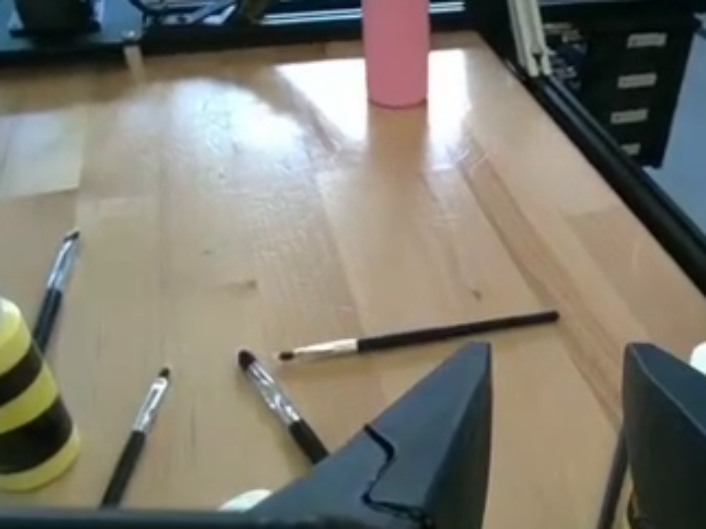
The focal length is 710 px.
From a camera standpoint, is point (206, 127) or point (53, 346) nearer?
point (53, 346)

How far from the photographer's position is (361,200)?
45.2cm

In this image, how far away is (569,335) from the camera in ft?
1.157

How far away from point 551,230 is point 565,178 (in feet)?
0.208

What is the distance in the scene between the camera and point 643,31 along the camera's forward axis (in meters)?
0.681

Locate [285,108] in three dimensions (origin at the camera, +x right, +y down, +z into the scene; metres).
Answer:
(-0.048, -0.117, 0.547)

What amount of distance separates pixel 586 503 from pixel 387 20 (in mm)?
359

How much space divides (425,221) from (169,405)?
0.589 feet

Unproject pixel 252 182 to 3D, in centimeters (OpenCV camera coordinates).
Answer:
(-6.1, -5.3, 47.2)

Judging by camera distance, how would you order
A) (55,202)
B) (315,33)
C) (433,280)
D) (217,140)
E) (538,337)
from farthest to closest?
(315,33) > (217,140) > (55,202) > (433,280) > (538,337)

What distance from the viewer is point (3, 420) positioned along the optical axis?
283mm

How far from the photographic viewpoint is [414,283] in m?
0.389

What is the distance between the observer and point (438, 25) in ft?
2.156

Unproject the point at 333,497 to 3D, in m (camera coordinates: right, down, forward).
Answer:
(-0.001, 0.020, 0.063)

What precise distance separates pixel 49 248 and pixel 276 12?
0.318 meters

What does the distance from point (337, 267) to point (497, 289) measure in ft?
0.293

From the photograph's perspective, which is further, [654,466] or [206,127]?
[206,127]

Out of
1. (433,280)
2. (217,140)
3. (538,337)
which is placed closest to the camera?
(538,337)

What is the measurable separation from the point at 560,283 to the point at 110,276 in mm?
243

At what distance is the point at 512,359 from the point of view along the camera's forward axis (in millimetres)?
342

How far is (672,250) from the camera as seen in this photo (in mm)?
404

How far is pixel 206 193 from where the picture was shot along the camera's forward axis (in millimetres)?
465

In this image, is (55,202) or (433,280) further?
(55,202)
